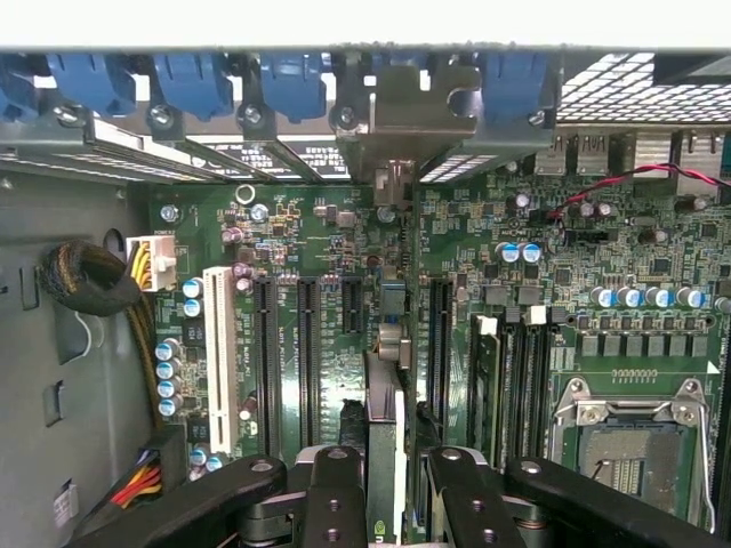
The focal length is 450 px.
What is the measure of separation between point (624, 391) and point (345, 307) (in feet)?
0.465

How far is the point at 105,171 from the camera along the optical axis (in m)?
0.152

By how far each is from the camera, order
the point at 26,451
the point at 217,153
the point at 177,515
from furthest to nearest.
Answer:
the point at 26,451, the point at 217,153, the point at 177,515

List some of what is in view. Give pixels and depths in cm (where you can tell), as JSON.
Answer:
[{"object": "gpu", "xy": [385, 417]}, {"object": "green motherboard", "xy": [320, 240], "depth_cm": 21.1}]

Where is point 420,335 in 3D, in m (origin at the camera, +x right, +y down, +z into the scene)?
(0.027, 0.027, 0.214)

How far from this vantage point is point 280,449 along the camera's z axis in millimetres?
221

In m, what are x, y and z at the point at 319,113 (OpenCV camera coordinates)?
(-0.009, -0.034, 0.092)

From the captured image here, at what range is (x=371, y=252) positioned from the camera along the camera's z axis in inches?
8.30

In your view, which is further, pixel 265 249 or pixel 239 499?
pixel 265 249

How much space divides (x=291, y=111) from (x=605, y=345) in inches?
7.39

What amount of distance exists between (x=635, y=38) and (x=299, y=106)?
0.058 m

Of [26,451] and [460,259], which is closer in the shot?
[26,451]

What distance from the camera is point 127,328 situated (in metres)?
0.206

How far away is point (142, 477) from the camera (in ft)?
0.631

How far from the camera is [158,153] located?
5.08 inches

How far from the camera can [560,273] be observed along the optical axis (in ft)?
0.690

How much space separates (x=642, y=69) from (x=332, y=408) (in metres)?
0.179

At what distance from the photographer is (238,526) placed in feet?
0.299
